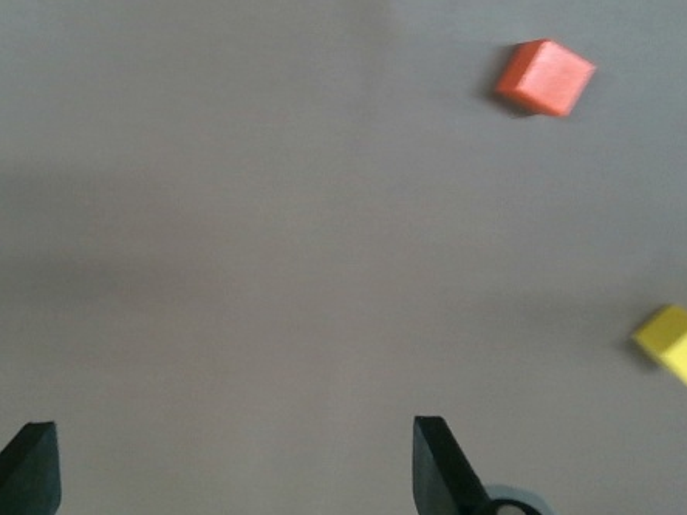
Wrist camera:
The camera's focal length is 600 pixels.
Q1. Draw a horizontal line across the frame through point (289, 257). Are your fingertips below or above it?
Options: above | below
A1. below

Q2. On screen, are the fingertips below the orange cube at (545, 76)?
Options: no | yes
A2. yes

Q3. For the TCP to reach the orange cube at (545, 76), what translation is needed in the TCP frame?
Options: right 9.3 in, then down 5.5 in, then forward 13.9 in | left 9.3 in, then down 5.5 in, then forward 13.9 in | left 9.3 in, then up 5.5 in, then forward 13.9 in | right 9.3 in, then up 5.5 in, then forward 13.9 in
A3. right 9.3 in, then up 5.5 in, then forward 13.9 in

